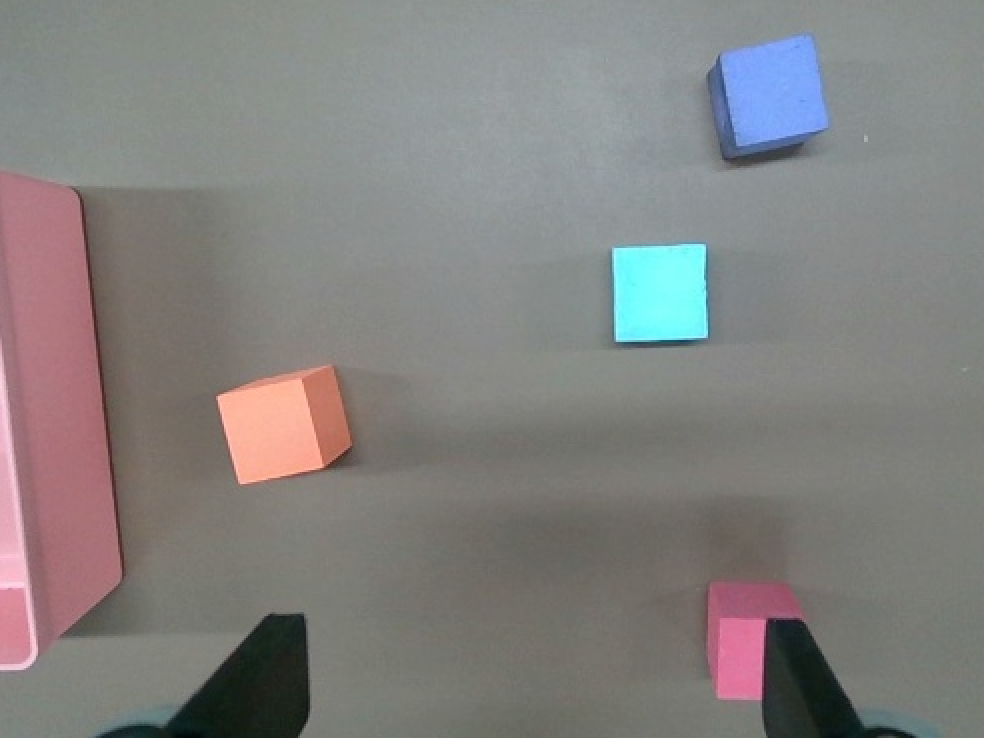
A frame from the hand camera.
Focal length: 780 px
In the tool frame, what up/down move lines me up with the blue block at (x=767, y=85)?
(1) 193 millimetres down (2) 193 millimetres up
2
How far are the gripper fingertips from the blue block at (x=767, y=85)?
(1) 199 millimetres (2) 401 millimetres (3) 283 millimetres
2
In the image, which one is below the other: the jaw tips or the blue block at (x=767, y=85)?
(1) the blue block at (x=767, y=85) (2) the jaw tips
2
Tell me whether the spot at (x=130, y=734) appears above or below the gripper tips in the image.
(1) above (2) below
2
